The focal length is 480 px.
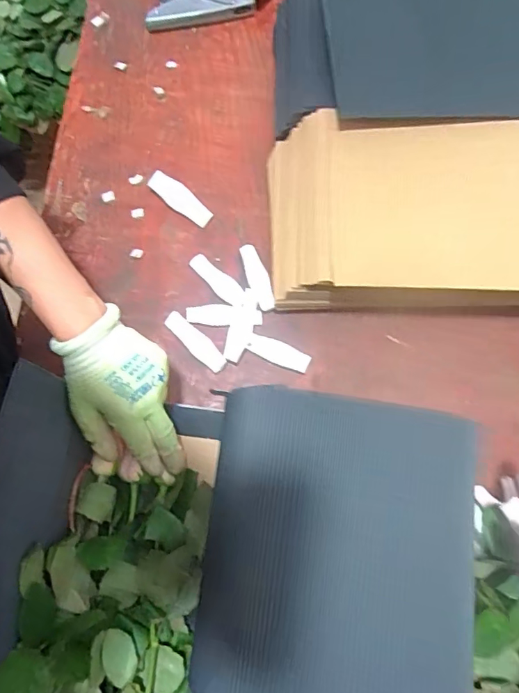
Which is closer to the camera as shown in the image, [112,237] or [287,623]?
[287,623]

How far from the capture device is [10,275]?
1.300ft

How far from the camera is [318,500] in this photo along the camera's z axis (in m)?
0.33

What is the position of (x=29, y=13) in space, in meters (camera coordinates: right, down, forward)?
(-0.507, -0.733, 1.063)

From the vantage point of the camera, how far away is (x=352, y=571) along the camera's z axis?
0.31 m

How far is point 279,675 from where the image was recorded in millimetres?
295

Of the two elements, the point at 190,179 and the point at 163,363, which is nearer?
the point at 163,363

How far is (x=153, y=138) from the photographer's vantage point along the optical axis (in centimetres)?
66.4

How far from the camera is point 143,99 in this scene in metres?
0.68

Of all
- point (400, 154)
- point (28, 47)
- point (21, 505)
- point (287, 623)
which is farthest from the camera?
point (28, 47)

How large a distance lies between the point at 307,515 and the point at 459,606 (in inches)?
4.34

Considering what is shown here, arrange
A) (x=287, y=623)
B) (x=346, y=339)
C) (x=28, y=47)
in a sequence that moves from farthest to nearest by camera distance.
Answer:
(x=28, y=47)
(x=346, y=339)
(x=287, y=623)

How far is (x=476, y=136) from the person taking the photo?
0.54m

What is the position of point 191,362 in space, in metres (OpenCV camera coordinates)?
(-0.082, 0.019, 0.584)

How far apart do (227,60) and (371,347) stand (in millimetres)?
462

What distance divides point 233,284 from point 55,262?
0.23 m

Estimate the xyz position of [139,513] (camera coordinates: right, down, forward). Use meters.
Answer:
(-0.120, 0.167, 0.481)

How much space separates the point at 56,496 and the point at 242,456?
0.18 m

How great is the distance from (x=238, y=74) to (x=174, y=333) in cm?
39.1

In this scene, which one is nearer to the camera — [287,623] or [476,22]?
[287,623]

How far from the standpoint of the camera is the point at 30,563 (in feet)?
1.25

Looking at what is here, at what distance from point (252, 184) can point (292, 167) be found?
6.8cm

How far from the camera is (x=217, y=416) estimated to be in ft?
1.68
